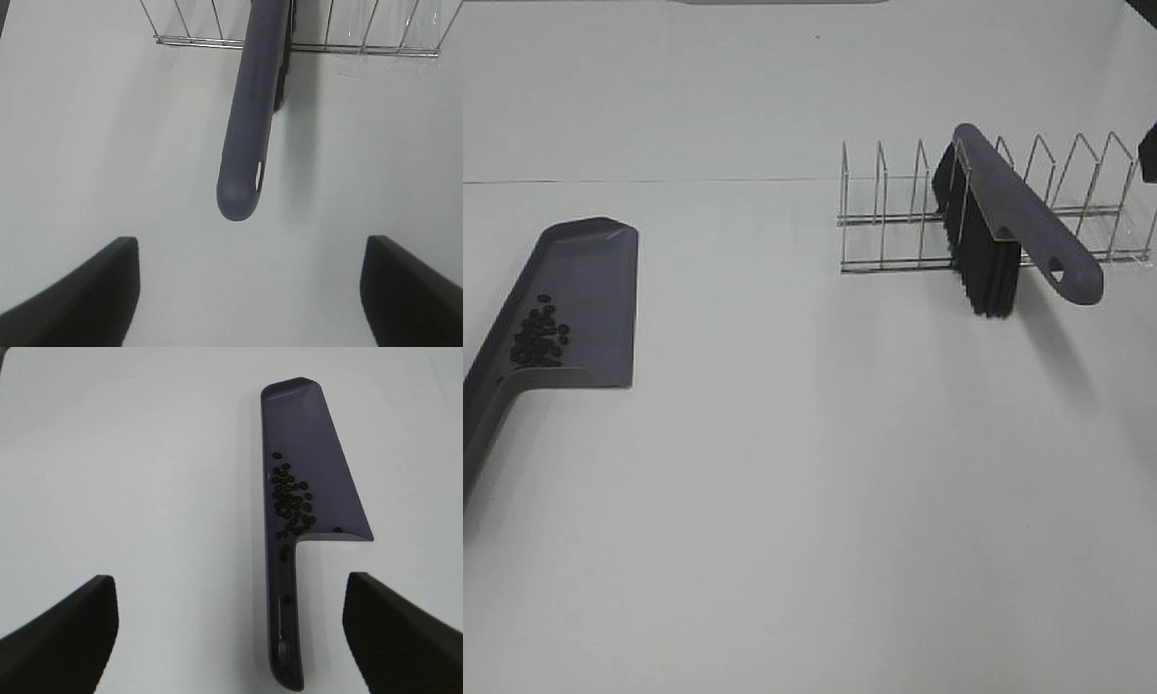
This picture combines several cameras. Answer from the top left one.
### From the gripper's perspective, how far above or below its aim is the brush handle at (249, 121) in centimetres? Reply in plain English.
0.6 centimeters up relative to the gripper axis.

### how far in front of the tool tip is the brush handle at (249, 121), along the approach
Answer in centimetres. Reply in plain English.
Something like 14.7 centimeters.

